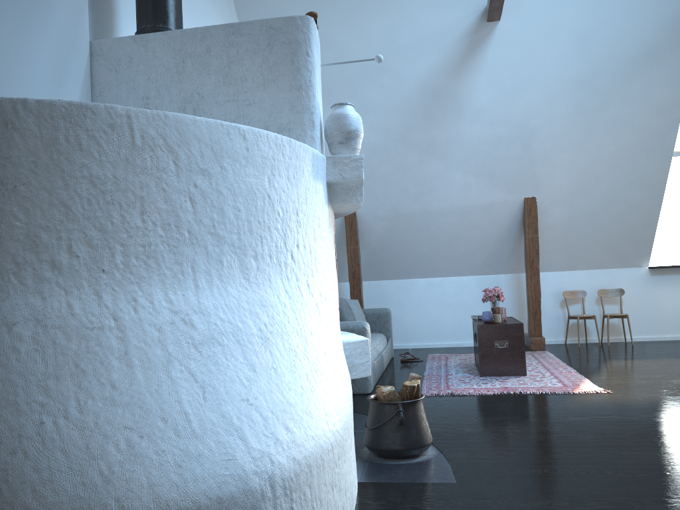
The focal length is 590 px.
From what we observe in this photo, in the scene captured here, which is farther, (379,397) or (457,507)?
(379,397)

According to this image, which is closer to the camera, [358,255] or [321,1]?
[321,1]

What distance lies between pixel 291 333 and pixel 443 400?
2.66 metres

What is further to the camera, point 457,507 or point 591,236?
point 591,236

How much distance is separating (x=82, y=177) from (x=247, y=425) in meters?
0.95

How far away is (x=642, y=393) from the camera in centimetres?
448

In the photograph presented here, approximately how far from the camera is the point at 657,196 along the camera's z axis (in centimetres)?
696

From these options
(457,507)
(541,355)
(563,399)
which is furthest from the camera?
(541,355)

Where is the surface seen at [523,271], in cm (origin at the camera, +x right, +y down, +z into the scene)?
(245, 22, 785)

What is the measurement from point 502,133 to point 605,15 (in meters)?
1.52

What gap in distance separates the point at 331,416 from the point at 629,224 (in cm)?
627

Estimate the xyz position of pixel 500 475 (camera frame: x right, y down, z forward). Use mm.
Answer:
(768, 1058, 2821)

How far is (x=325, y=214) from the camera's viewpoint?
285cm

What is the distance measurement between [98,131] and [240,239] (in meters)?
0.61

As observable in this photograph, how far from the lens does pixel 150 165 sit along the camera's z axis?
6.56 ft

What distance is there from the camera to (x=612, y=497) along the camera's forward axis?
2.49 metres

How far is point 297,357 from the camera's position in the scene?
87.5 inches

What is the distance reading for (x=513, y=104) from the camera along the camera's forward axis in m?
6.43

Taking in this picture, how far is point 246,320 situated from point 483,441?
6.42 feet

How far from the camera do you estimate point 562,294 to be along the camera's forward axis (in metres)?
7.78

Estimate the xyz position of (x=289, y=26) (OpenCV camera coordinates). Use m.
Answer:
(-0.25, -1.14, 2.94)

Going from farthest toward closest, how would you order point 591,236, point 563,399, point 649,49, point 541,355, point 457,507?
point 591,236 > point 541,355 > point 649,49 > point 563,399 > point 457,507

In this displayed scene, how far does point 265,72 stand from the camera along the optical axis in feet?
9.67
